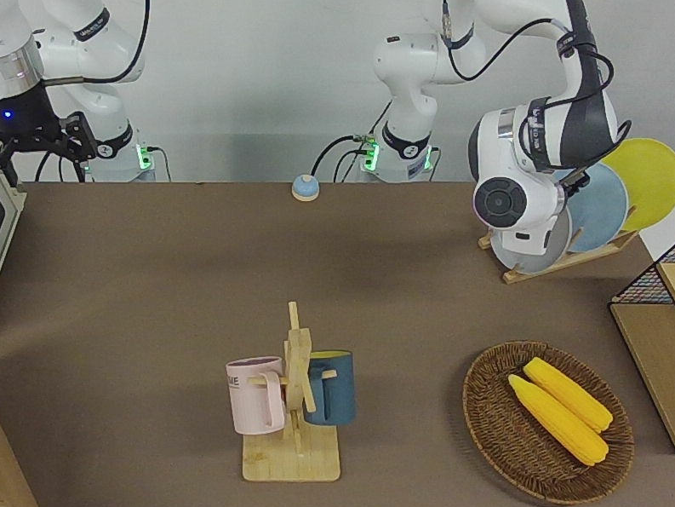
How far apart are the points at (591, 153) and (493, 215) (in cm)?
13.9
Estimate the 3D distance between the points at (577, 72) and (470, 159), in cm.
17.0
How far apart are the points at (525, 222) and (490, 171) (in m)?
0.09
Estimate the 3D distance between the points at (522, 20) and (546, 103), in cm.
13.8
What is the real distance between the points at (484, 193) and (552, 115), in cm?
12.9
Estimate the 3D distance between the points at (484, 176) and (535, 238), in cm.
17.7
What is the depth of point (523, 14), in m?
0.74
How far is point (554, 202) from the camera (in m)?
0.79
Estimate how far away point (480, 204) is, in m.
0.74
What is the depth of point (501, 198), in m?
0.72
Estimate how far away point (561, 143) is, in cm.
69.1
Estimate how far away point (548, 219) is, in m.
0.81
